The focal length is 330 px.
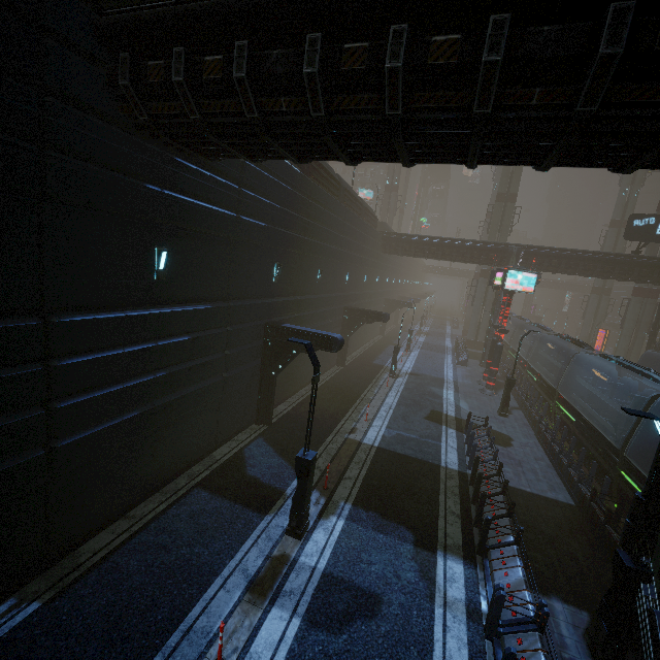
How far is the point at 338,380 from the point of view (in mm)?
23625

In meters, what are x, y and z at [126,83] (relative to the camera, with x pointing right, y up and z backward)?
(-3.99, 4.84, -6.46)

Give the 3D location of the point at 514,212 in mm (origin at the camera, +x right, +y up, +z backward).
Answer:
(21912, 13933, -39281)

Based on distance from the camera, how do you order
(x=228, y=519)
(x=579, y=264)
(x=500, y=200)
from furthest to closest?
1. (x=500, y=200)
2. (x=579, y=264)
3. (x=228, y=519)

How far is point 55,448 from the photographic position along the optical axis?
727 cm

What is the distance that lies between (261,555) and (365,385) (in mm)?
15301

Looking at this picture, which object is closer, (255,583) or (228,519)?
(255,583)

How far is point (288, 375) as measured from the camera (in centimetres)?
1889

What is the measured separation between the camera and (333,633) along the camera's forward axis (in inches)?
279

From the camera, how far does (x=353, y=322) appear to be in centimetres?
2597

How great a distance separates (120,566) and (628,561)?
1136 cm

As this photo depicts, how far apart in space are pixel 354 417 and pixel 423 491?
611 centimetres

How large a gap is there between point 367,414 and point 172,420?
32.5 ft

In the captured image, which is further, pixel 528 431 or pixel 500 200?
pixel 500 200

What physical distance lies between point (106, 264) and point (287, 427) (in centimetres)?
1062

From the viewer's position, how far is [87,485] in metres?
8.34

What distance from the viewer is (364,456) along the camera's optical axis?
1418 centimetres

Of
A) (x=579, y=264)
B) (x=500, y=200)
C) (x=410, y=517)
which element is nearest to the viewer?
(x=410, y=517)

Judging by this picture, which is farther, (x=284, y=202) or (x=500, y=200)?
(x=500, y=200)

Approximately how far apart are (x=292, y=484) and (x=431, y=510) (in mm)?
4902

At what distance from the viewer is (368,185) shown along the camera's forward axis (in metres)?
74.2

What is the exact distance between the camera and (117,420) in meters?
8.60

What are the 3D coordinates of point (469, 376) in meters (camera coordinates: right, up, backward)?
(12.35, -4.15, -29.17)
